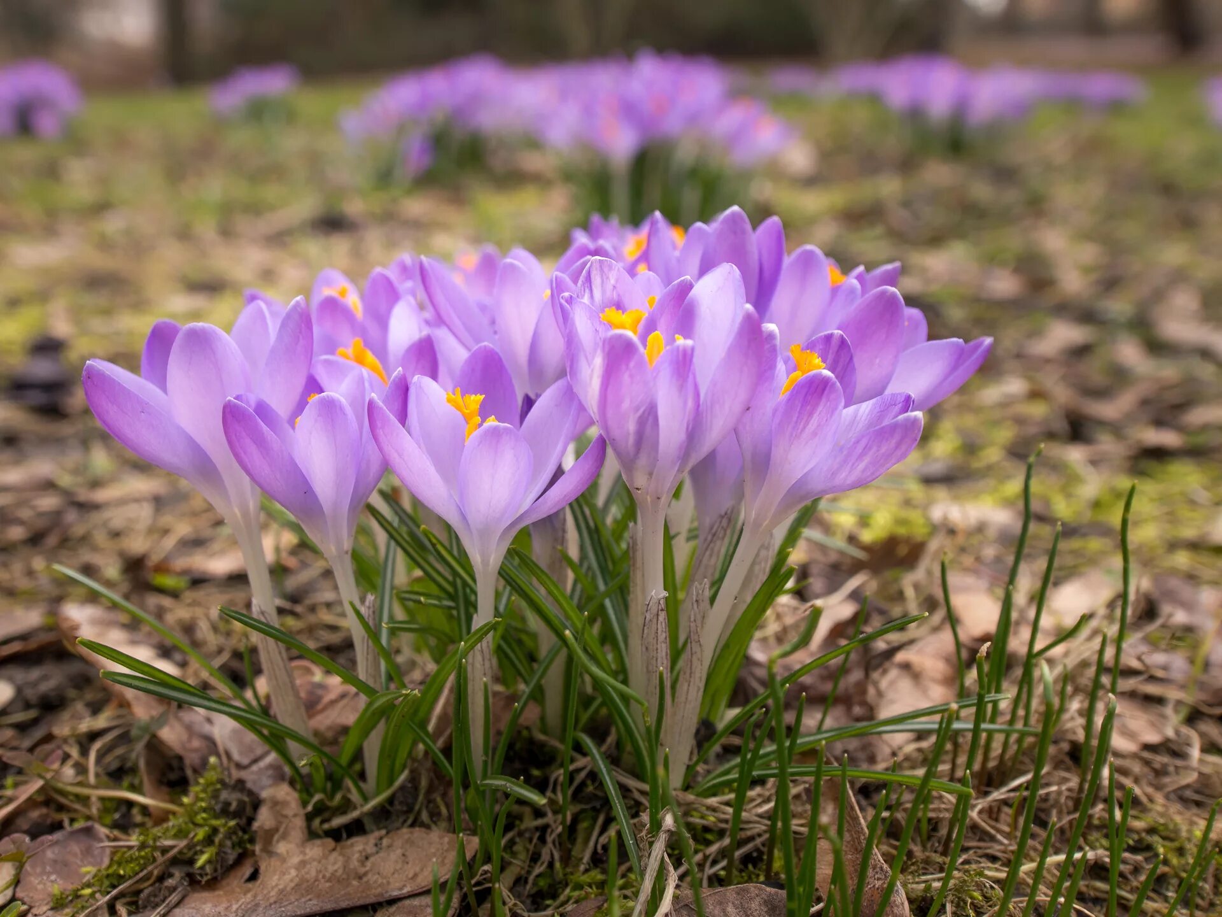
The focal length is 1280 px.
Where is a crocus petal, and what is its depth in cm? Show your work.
Pixel: (208, 393)
Opposite edges: (193, 323), (235, 497)
Size in the image = sqrt((235 - 193)^2 + (497 - 323)^2) = 179 px
True size: about 3.7 cm
Depth = focal length * true size / size in the image = 1280 * 3.7 / 179 = 26.5 cm
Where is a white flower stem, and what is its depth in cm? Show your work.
Pixel: (269, 646)
Opposite edges: (242, 519), (298, 756)
Size in the image = sqrt((298 - 242)^2 + (756 - 519)^2) = 244 px
True size: about 5.6 cm
Depth = focal length * true size / size in the image = 1280 * 5.6 / 244 = 29.4 cm
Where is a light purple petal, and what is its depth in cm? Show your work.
Pixel: (627, 406)
Opposite edges: (615, 332), (639, 489)
Size in the image = sqrt((639 - 615)^2 + (489 - 332)^2) = 159 px
True size: about 3.1 cm
Depth = focal length * true size / size in the image = 1280 * 3.1 / 159 = 25.0 cm
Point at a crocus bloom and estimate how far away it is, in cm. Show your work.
Pixel: (659, 390)
Opposite edges: (644, 695), (666, 288)
Size in the image = sqrt((666 - 644)^2 + (695 - 288)^2) = 408 px
True size: about 8.0 cm
Depth = focal length * true size / size in the image = 1280 * 8.0 / 408 = 25.1 cm
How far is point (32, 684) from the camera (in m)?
0.38
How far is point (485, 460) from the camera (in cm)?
25.3
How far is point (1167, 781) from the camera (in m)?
0.36
